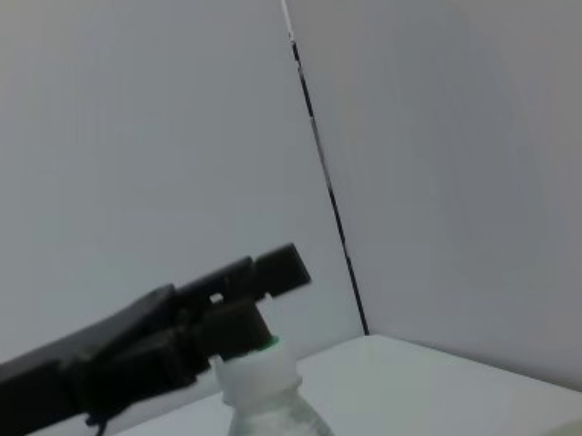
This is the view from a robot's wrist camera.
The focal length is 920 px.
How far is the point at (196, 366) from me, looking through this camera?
35.6 centimetres.
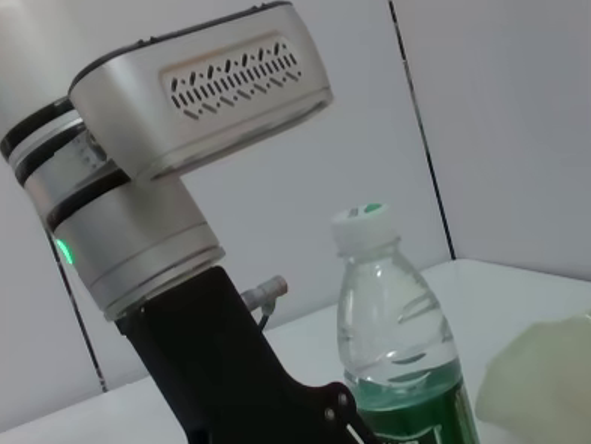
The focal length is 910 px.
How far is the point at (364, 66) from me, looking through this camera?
96.6 centimetres.
